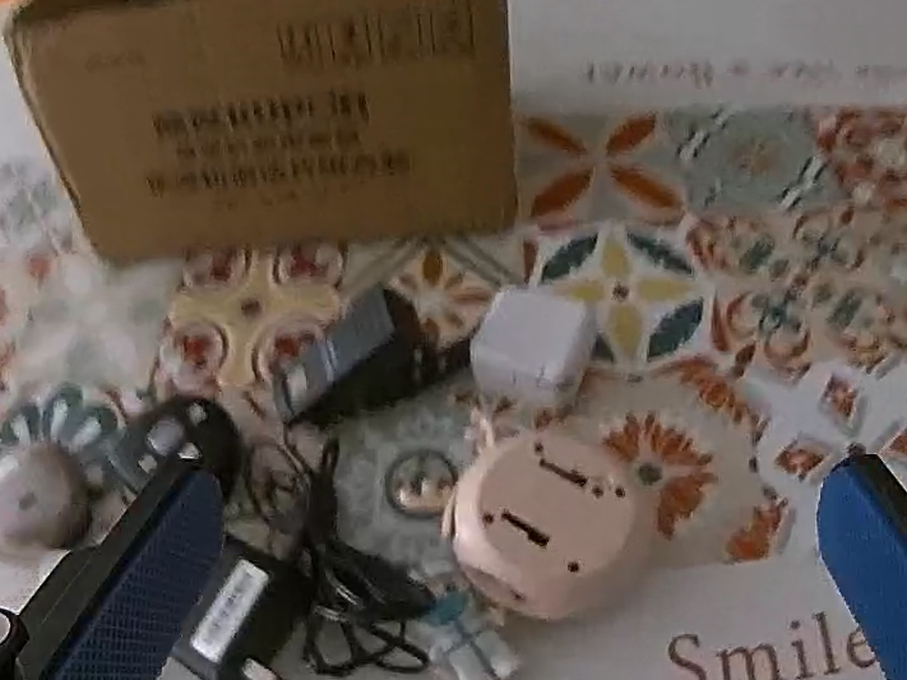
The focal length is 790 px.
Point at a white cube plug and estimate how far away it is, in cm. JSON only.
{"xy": [532, 348], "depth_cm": 31.6}
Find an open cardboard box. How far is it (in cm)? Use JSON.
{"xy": [281, 87], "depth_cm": 32.6}
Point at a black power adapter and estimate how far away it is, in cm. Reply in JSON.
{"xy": [236, 616], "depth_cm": 23.2}
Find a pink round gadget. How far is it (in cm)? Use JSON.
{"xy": [545, 527], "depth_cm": 25.3}
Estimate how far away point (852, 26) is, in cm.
56.2
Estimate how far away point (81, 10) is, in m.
0.366
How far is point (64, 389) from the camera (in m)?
0.338
